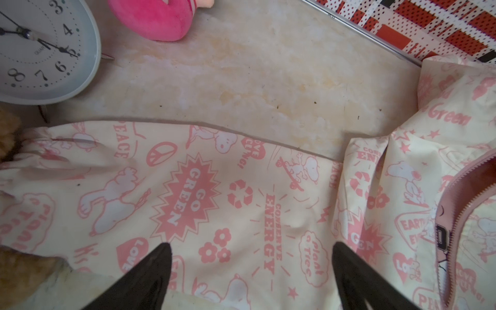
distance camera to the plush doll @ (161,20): 19.0 centimeters
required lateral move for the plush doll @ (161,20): Left
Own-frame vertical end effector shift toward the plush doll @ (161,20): Up
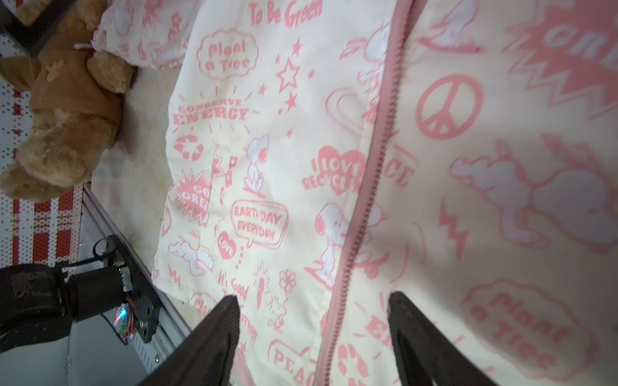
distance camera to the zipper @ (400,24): 12.2 centimeters
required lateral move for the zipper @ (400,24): Right
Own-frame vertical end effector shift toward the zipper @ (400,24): Up
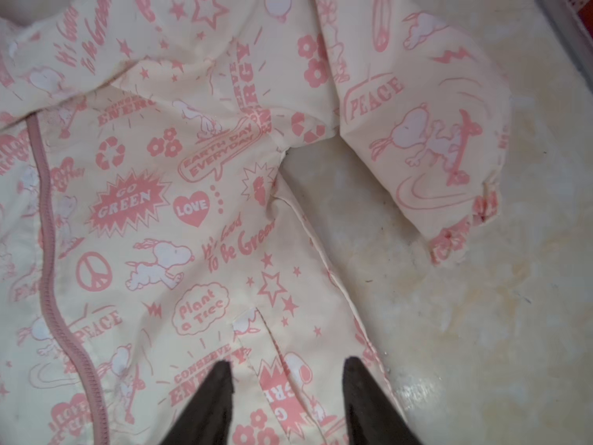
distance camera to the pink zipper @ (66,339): 22.1 centimeters
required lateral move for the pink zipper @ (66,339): Left
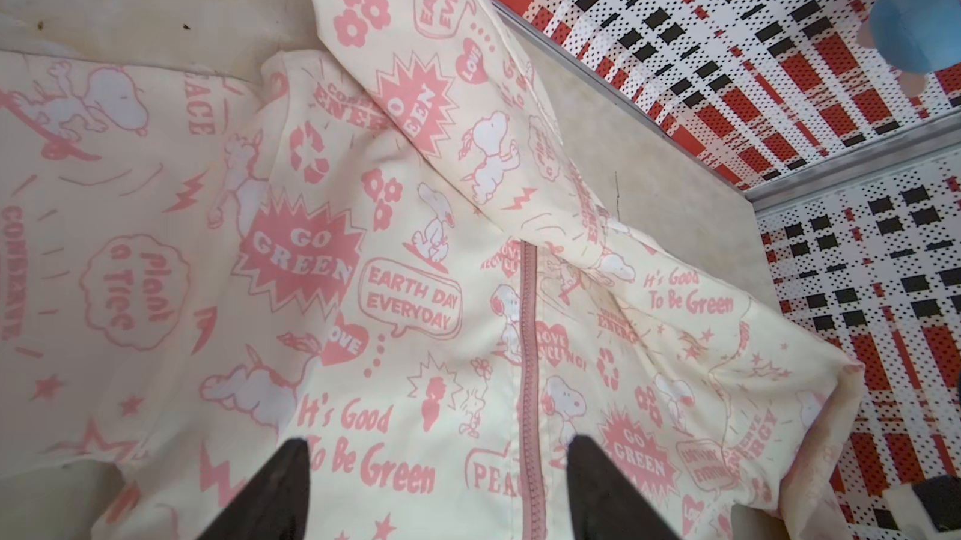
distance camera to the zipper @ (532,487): 23.8 centimeters
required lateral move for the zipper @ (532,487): Right
